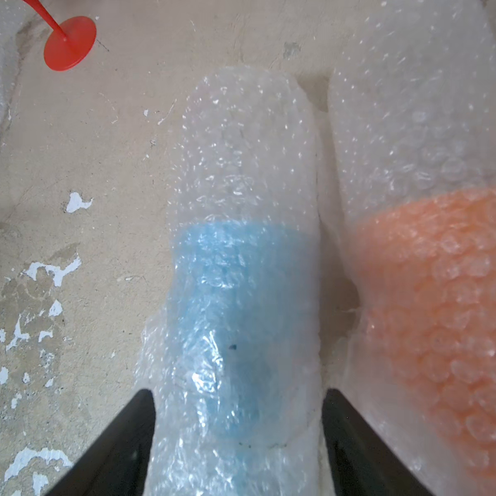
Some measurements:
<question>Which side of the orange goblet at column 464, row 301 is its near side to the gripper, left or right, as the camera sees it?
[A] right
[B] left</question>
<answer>B</answer>
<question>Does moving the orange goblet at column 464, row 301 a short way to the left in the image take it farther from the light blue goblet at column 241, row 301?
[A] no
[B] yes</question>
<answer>A</answer>
